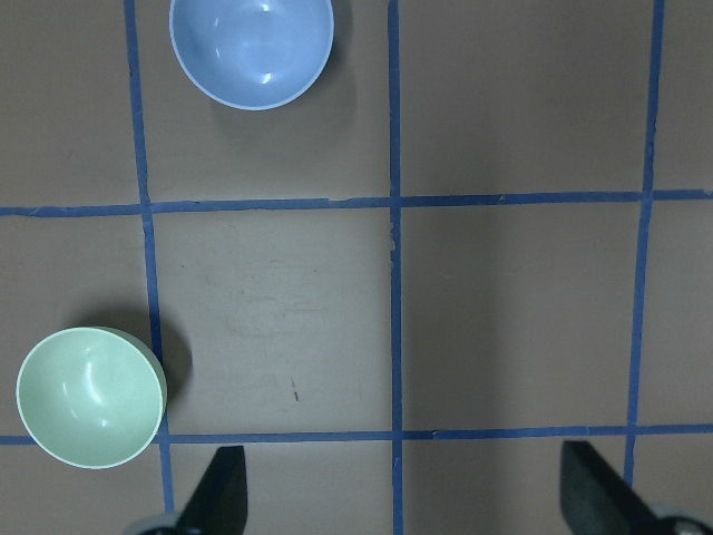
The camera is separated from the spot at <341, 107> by 48 cm.
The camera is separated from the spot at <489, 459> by 54 cm.
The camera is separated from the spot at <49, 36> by 48 cm.
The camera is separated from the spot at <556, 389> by 52 cm.
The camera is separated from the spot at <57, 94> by 49 cm.
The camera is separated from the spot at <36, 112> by 49 cm.
